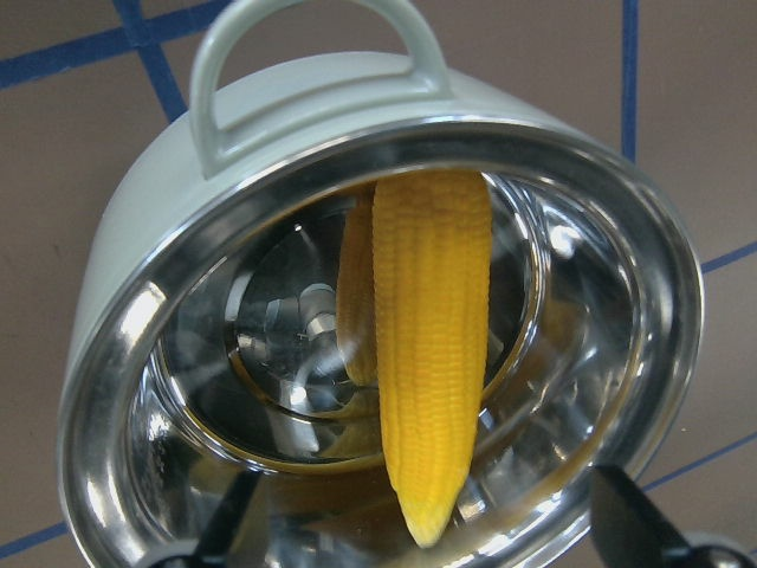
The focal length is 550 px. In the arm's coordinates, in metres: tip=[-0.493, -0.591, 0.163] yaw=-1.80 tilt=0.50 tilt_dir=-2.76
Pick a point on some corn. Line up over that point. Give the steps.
Corn: pixel (432, 215)
Going straight down, the gripper lands at: (331, 289)
Offset right in the image ≈ 0.024 m
Offset up in the image ≈ 0.058 m
Image right, in the arm's axes = (cos(yaw), sin(yaw)) = (cos(-1.80), sin(-1.80)) = (-0.227, -0.974)
Image up, in the arm's axes = (-sin(yaw), cos(yaw)) = (0.974, -0.227)
Move = offset right × image right + offset up × image up = 0.024 × (-0.227, -0.974) + 0.058 × (0.974, -0.227) = (0.051, -0.037) m
Target = tip + move = (-0.493, -0.591) + (0.051, -0.037) = (-0.442, -0.628) m
Distance to move = √(0.051² + (-0.037)²) = 0.063 m
Already lined up (within 0.02 m)? 0.063 ≥ 0.02, so no
